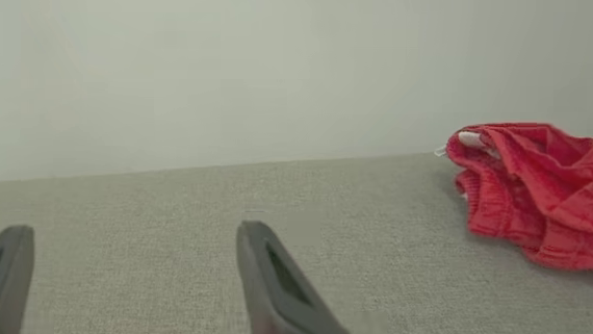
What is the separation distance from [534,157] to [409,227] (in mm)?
79

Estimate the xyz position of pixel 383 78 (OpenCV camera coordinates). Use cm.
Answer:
(8.9, -9.5, 61.6)

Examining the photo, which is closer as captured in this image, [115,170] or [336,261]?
[336,261]

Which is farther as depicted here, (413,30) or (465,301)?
(413,30)

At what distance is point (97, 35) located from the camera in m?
0.56

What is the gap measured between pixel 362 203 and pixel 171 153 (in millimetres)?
305

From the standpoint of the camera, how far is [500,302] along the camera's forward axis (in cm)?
29.4

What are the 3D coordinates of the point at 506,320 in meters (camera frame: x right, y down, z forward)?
(0.102, 0.078, 0.281)

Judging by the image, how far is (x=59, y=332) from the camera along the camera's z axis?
0.810ft

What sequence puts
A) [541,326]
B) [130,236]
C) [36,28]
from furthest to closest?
[36,28]
[130,236]
[541,326]

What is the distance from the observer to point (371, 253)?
32.9 centimetres

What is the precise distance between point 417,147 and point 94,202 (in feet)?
1.30

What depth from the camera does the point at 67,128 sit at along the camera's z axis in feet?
1.94

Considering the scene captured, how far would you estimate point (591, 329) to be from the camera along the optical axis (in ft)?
0.92

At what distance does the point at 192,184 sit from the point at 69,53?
0.26 meters

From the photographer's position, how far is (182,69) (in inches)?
22.98

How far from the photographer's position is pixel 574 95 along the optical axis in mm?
646

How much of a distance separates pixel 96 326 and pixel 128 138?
15.16 inches

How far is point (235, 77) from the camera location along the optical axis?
1.952 feet

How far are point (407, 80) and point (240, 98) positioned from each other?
7.10 inches

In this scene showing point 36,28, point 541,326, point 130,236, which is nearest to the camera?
point 541,326

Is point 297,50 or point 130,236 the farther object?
point 297,50

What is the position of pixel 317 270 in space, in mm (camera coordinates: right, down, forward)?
(12, 61, 310)
